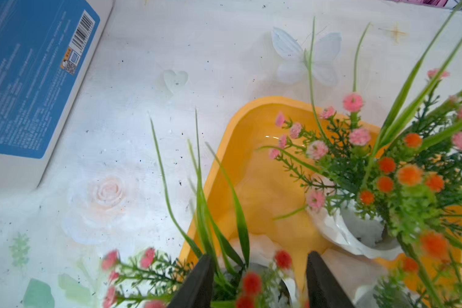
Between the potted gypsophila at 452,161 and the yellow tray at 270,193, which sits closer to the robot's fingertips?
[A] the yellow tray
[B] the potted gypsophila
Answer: [B] the potted gypsophila
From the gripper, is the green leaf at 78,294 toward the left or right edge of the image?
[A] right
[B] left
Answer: [B] left
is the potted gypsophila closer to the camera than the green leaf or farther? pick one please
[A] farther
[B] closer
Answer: [B] closer
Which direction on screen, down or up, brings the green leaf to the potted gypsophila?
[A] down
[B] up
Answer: [B] up
